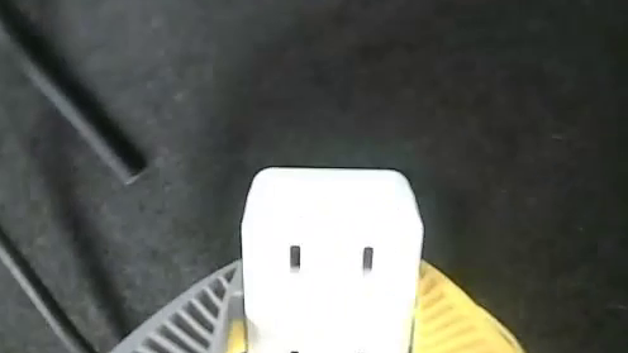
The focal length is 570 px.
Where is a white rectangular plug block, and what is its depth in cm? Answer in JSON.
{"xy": [332, 238], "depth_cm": 9.6}
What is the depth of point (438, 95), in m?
0.10
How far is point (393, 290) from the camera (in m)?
0.10
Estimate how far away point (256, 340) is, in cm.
10.7
